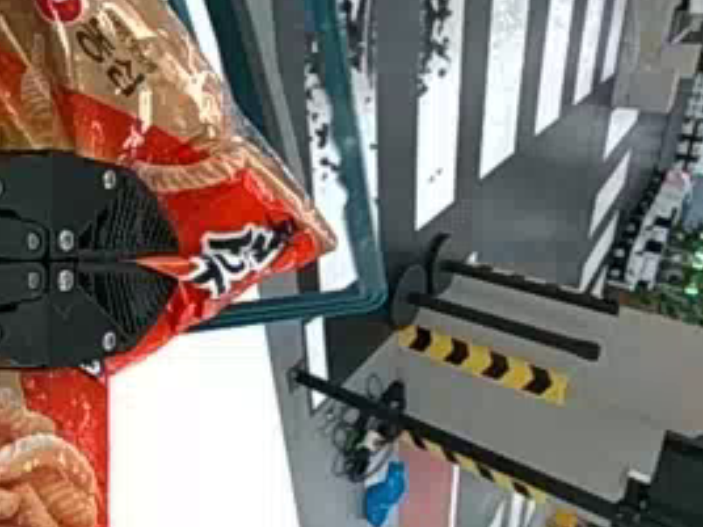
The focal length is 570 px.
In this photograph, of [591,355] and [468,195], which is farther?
[468,195]

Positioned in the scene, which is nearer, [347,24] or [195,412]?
[195,412]

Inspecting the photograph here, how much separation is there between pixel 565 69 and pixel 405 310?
245.6 centimetres

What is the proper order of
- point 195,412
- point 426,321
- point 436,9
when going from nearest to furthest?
1. point 195,412
2. point 436,9
3. point 426,321

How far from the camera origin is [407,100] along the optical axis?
226.3 cm

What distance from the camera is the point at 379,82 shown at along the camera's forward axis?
2.061 m

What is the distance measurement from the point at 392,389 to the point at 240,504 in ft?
7.176

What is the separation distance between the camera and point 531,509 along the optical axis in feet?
27.173

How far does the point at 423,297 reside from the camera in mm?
2597

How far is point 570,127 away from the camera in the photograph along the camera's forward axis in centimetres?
460.9

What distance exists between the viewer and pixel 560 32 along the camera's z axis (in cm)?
371.3

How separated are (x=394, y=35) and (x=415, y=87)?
0.280 meters

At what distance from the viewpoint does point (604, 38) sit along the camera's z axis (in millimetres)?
4780

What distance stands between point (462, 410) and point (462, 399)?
5.9 cm

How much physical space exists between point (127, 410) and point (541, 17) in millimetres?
3498

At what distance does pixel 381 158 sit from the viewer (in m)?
2.210

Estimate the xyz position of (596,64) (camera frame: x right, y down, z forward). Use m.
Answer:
(2.087, -1.699, 4.780)

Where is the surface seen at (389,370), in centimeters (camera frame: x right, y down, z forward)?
(18.6, 52.1, 276.3)

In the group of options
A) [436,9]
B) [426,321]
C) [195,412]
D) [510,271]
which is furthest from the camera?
[510,271]

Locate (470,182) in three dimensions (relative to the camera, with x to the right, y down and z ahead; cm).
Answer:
(64.1, -43.7, 304.6)

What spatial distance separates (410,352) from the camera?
9.041ft

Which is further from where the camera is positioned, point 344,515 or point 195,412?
point 344,515

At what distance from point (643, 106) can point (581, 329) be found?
394.6cm
